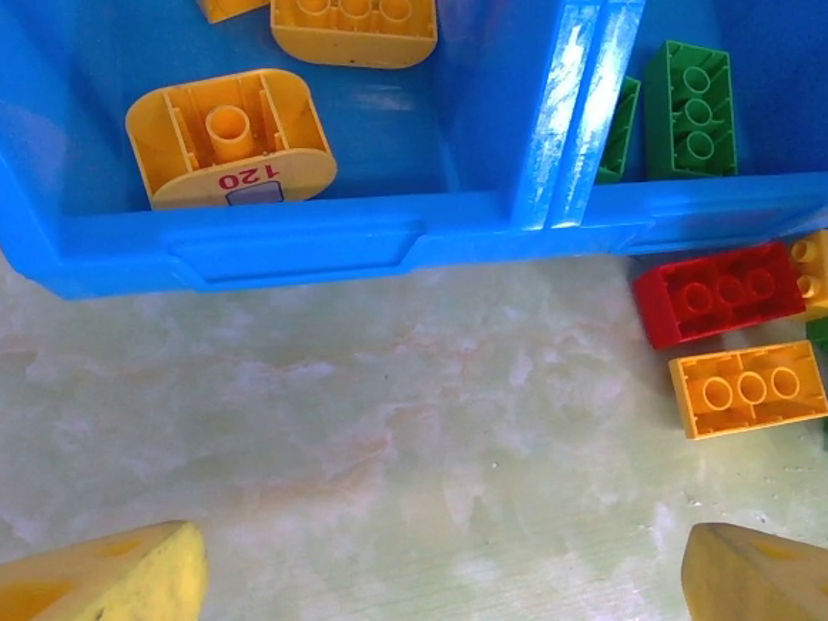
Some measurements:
Which is the farther of the green lego at (689, 120) and the orange lego at (758, 388) from the gripper's fingertips?
A. the green lego
B. the orange lego
Answer: A
left or right: the red lego at (711, 295) position relative to gripper in the image?
A. right
B. left
Answer: A
Take the red lego at (711, 295) as the reference point: in the frame, is the green lego at (689, 120) up or down from it?
A. down
B. up
Answer: B
